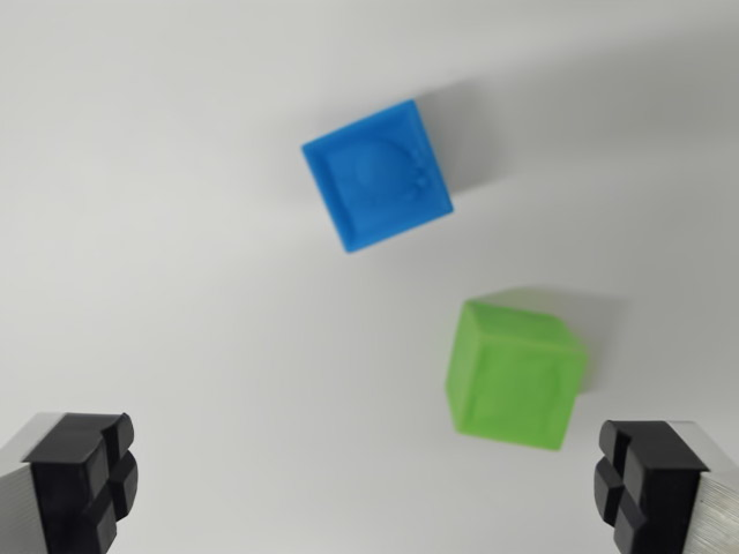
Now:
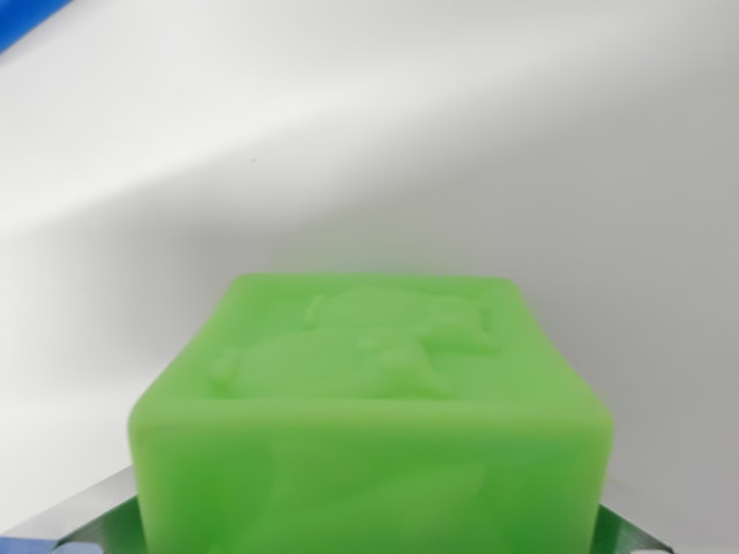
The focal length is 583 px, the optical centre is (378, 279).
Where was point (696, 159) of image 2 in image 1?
[633, 288]
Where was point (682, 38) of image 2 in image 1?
[633, 247]
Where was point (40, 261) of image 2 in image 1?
[386, 289]
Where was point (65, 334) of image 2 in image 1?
[386, 317]
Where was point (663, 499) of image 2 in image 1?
[606, 419]
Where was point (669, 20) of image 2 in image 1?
[629, 240]
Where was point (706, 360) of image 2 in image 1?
[629, 363]
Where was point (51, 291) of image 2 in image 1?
[386, 301]
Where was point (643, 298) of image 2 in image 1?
[608, 336]
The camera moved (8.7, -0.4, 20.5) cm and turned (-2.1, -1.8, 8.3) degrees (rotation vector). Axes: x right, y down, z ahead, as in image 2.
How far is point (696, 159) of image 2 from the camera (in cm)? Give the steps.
Same point in image 1: (633, 288)
Lens distortion: small
Corrected for the turn = (633, 288) rotated by (2.1, 1.8, -8.3) degrees = (652, 228)
Disparity in y = 228 - 159 = 69 px
Pixels from centre = 228 - 279 = -51 px
Depth = (focal length * move down - pixels from centre * move ahead) / disparity = (583 * (-0.4) - (-51) * 20.5) / 69 = (-233.2 - (-1045.5)) / 69 = 812.3 / 69 = 11.8 cm
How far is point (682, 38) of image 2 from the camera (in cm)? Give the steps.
Same point in image 1: (633, 247)
Lens distortion: small
Corrected for the turn = (633, 247) rotated by (2.1, 1.8, -8.3) degrees = (647, 186)
Disparity in y = 186 - 38 = 148 px
Pixels from centre = 186 - 279 = -93 px
Depth = (focal length * move down - pixels from centre * move ahead) / disparity = (583 * (-0.4) - (-93) * 20.5) / 148 = (-233.2 - (-1906.5)) / 148 = 1673.3 / 148 = 11.3 cm
